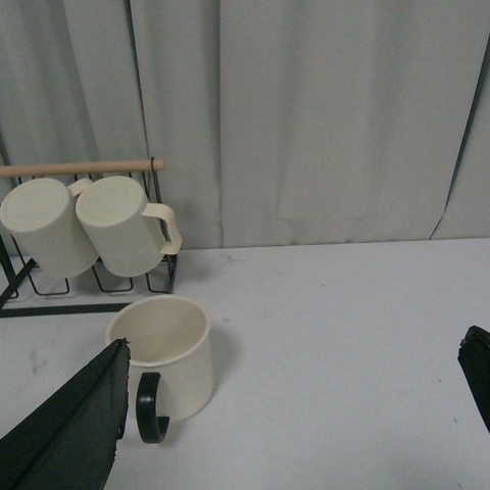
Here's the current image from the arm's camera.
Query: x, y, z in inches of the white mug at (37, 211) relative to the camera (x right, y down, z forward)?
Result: (-8.7, -1.6, 16.9)
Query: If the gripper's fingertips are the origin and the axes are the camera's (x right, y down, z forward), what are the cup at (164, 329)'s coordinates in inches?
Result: (-3.7, 2.4, 13.1)
